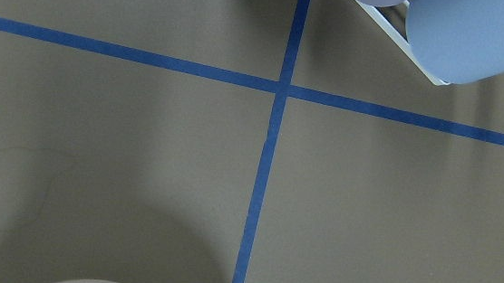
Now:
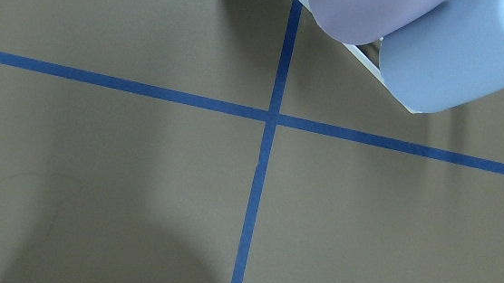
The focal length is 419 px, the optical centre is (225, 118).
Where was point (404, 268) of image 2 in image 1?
[422, 252]
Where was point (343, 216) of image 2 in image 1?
[357, 196]
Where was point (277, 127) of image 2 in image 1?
[288, 99]
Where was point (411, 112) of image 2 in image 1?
[436, 84]
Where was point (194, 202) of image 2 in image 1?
[197, 179]
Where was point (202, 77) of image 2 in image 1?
[206, 43]
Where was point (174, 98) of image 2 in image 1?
[175, 66]
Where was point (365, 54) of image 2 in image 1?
[388, 20]
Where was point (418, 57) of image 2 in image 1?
[453, 19]
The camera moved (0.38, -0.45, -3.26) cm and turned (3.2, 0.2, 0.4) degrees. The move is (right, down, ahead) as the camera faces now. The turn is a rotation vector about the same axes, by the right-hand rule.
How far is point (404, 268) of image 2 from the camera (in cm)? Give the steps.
Same point in image 1: (422, 252)
Lens distortion: small
Corrected for the turn = (422, 252) rotated by (-3.2, -0.2, -0.4) degrees = (425, 277)
Parallax in x = 425 − 404 = 21 px
Pixels from centre = 425 − 225 = 200 px
Depth = (focal length × move right − pixels from centre × move ahead) ÷ parallax = (419 × 0.38 − 200 × (-3.26)) ÷ 21 = (159.22 − (-652)) ÷ 21 = 811.22 ÷ 21 = 38.6 cm
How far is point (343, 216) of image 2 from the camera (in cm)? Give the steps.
Same point in image 1: (357, 196)
Lens distortion: small
Corrected for the turn = (357, 196) rotated by (-3.2, -0.2, -0.4) degrees = (358, 219)
Parallax in x = 358 − 343 = 15 px
Pixels from centre = 358 − 225 = 133 px
Depth = (focal length × move right − pixels from centre × move ahead) ÷ parallax = (419 × 0.38 − 133 × (-3.26)) ÷ 15 = (159.22 − (-433.58)) ÷ 15 = 592.8 ÷ 15 = 39.5 cm
